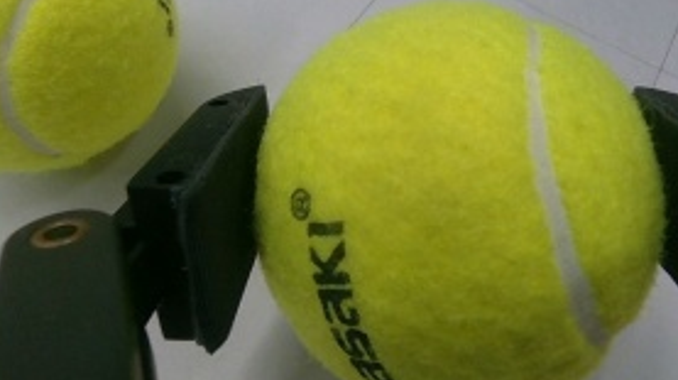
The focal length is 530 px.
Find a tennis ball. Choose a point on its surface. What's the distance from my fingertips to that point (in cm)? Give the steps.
Where the fingertips would meet: pixel (437, 146), depth ≈ 10.8 cm
Tennis ball: pixel (458, 199), depth ≈ 6.1 cm
Ahead = object depth − fingertip depth = 6.1 − 10.8 = -4.7 cm
Right of the fingertips ≈ 0.0 cm
Down from the fingertips ≈ 0.8 cm
Distance = √(ahead² + right² + down²) = √((-4.7)² + 0.0² + 0.8²) = 4.8 cm
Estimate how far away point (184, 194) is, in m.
0.071
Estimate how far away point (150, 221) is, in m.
0.073
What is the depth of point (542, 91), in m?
0.065
